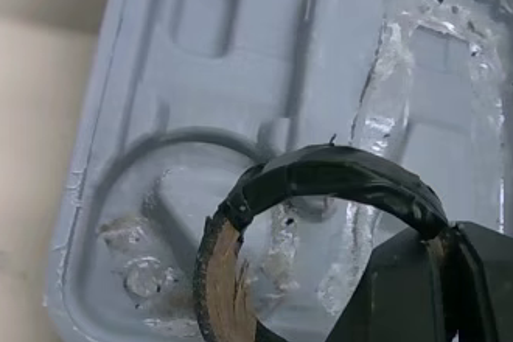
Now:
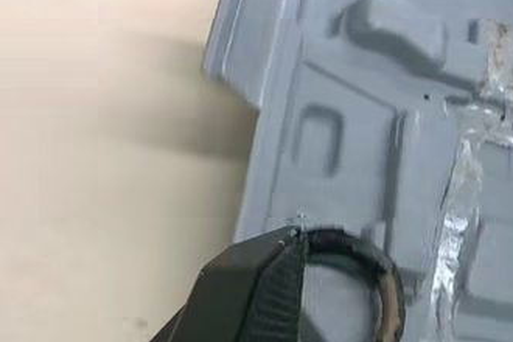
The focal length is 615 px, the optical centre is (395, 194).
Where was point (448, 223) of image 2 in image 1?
[371, 122]
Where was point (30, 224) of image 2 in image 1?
out of view
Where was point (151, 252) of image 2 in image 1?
out of view
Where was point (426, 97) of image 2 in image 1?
out of view
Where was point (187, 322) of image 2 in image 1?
on the gripper
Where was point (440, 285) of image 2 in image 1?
hidden
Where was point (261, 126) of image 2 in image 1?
out of view
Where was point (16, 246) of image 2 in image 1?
out of view
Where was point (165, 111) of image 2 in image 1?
out of view
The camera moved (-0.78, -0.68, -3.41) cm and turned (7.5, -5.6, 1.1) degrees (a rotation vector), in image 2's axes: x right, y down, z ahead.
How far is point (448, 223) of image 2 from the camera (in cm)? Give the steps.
Match in image 1: (371, 122)
Lens distortion: small
With the camera's turn undone = (371, 122) rotated by (-7.5, 5.6, -1.1) degrees = (431, 203)
Parallax in y = 203 - 223 = -20 px
Pixels from centre = 203 - 194 = 9 px
Depth = (focal length * move down - pixels from centre * move ahead) / parallax = (615 * (-0.68) - 9 * (-3.41)) / (-20) = (-418.2 - (-30.69)) / (-20) = -387.51 / (-20) = 19.4 cm
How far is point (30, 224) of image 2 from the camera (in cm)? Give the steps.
Match in image 1: out of view, so can't triangulate
Depth ≈ 16.8 cm
